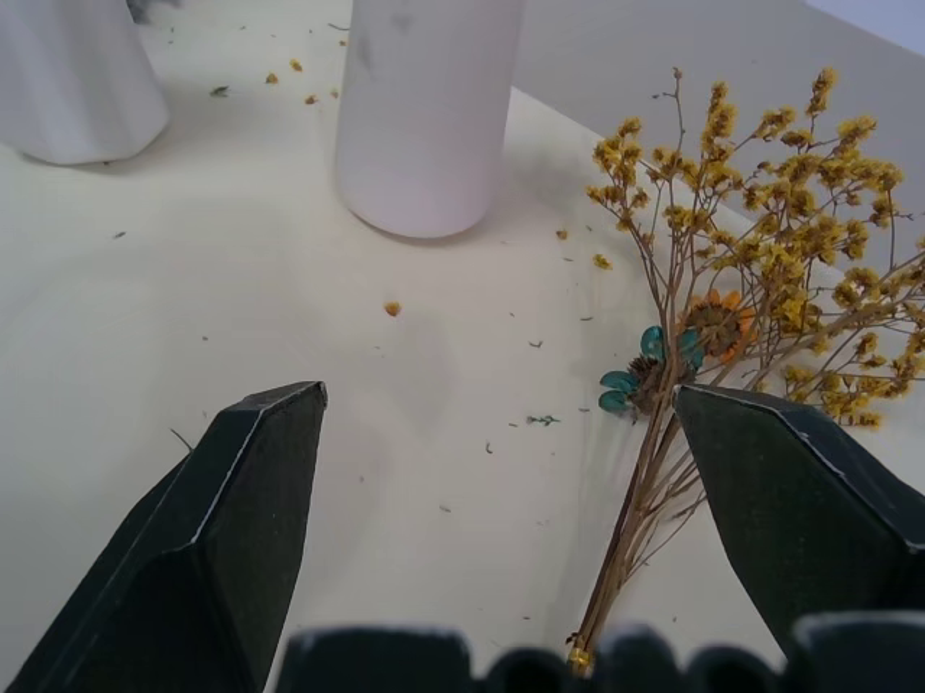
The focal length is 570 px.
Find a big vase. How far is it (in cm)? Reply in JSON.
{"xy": [427, 109], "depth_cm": 22.7}
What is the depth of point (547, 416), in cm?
24.8
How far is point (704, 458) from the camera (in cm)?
9.4
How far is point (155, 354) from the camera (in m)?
0.223
